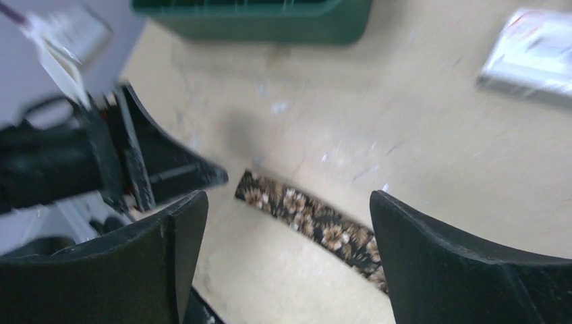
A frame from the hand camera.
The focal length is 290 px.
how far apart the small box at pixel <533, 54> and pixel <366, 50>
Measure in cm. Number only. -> 15
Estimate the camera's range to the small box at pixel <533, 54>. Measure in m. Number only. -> 0.22
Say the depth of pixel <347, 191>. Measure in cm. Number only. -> 30
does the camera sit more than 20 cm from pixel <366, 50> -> Yes.
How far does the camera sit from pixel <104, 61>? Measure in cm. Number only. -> 50
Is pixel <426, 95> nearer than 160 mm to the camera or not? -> No.
